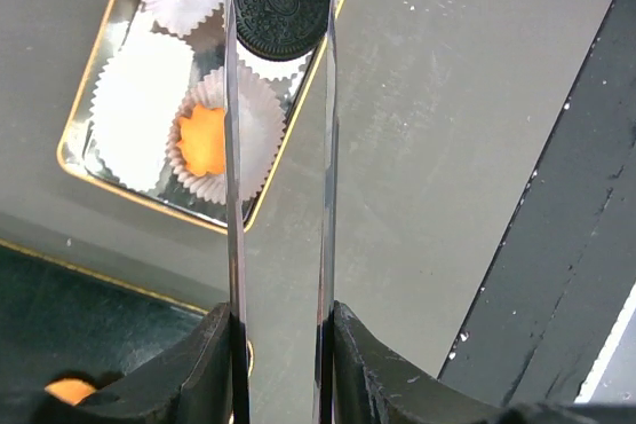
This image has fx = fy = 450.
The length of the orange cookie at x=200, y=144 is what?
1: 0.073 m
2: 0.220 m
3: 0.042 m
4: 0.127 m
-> 3
